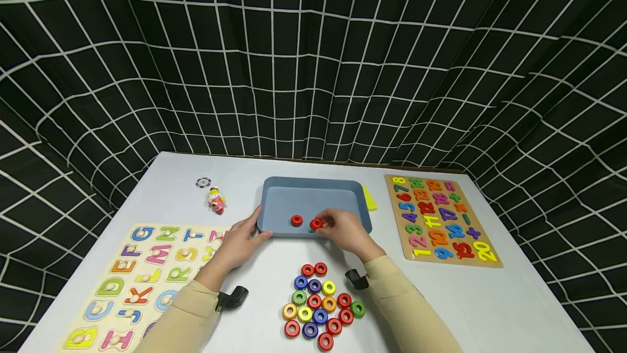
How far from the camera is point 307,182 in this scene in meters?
0.672

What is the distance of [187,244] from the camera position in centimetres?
50.6

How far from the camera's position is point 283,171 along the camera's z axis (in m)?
0.717

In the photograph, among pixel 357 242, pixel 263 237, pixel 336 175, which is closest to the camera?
pixel 357 242

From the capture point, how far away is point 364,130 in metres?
0.662

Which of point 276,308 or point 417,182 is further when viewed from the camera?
point 417,182

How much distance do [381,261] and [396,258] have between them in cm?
15.8

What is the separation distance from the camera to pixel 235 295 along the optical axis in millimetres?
421

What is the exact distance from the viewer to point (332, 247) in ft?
1.772

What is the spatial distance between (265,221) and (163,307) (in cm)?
25.9

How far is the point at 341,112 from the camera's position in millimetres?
602

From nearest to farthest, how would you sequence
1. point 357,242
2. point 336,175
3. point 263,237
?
point 357,242
point 263,237
point 336,175

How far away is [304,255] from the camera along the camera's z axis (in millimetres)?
523

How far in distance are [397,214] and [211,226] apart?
0.472m

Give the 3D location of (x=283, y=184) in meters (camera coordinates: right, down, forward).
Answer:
(-0.071, 0.024, 0.659)

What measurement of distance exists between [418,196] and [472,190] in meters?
0.199

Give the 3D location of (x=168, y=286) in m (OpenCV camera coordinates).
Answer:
(-0.266, 0.232, 0.443)

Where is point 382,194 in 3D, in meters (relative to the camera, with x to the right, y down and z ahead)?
(0.214, 0.056, 0.673)

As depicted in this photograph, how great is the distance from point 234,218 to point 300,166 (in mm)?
275

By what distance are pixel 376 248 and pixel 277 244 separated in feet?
0.740

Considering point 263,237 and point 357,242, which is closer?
point 357,242

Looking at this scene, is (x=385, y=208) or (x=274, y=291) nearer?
(x=274, y=291)

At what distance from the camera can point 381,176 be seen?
0.725 meters
